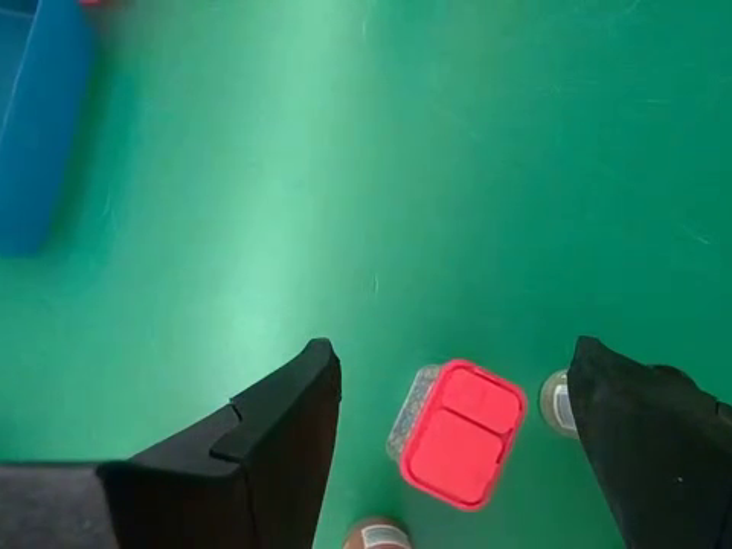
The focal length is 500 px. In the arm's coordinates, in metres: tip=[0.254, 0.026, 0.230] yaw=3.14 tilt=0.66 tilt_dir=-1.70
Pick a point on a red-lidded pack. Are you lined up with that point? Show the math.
Red-lidded pack: pixel (458, 435)
Where the gripper would land if lowered vertically: (391, 412)
Offset right in the picture ~ 0.028 m
Offset up in the picture ~ -0.015 m
Picture right, in the arm's axes = (cos(yaw), sin(yaw)) = (cos(3.14), sin(3.14)) = (-1.000, 0.002)
Picture up, in the arm's axes = (-sin(yaw), cos(yaw)) = (-0.002, -1.000)
Move = offset right * picture right + offset up * picture up = 0.028 * (-1.000, 0.002) + (-0.015) * (-0.002, -1.000) = (-0.028, 0.015) m
Goal = tip + move = (0.254, 0.026) + (-0.028, 0.015) = (0.226, 0.041) m
Distance to move = sqrt((-0.028)**2 + 0.015**2) = 0.032 m
Lined up (within 0.02 m)? 0.032 >= 0.02, so no
